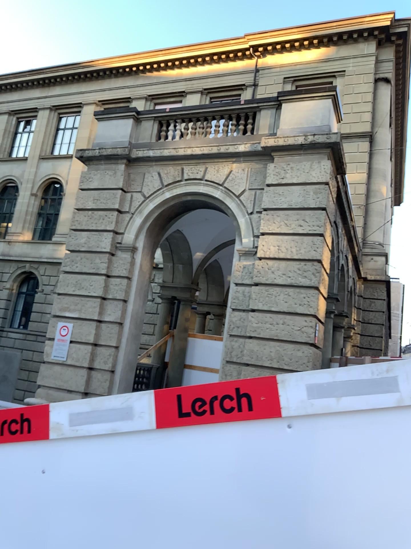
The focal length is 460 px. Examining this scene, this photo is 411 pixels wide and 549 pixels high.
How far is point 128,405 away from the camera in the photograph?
1.84 meters

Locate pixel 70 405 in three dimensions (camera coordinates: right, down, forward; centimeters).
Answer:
(-57, 58, 194)

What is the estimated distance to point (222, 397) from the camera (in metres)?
1.72

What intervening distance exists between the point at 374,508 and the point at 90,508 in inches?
42.4

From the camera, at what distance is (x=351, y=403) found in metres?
1.58

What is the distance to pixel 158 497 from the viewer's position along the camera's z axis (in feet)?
5.68

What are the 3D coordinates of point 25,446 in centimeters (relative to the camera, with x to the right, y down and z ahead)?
(-78, 77, 198)

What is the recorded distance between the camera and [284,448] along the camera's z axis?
162 cm

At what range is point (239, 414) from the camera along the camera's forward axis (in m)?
1.70

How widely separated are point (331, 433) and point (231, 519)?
1.55ft

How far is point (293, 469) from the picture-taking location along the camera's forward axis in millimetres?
1595

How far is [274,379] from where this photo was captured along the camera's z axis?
1.67 meters

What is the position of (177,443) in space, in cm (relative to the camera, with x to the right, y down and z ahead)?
(-10, 67, 176)

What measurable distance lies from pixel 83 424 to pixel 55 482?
0.88 ft

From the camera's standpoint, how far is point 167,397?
181cm
